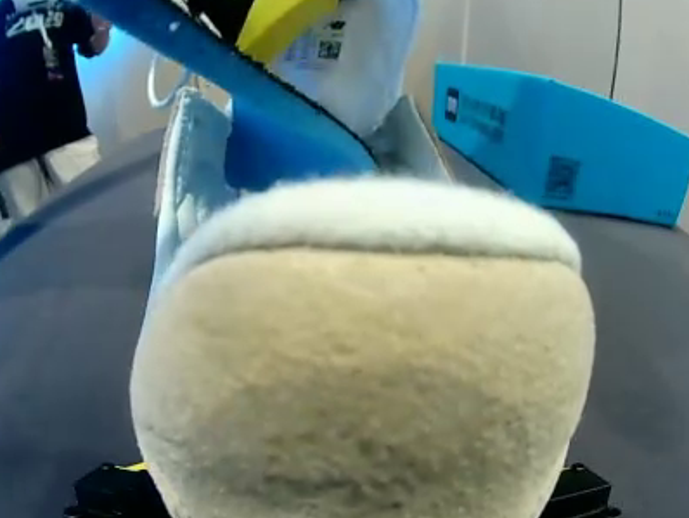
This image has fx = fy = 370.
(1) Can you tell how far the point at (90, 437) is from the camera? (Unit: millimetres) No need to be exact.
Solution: 121
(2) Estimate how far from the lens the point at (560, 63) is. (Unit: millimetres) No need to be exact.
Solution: 1422
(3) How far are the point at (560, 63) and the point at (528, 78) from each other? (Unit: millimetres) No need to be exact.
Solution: 1638
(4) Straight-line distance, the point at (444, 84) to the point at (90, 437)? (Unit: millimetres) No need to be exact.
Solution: 650
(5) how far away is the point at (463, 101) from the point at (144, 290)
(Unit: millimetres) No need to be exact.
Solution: 490
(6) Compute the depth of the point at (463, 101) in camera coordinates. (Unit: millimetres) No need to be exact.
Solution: 495
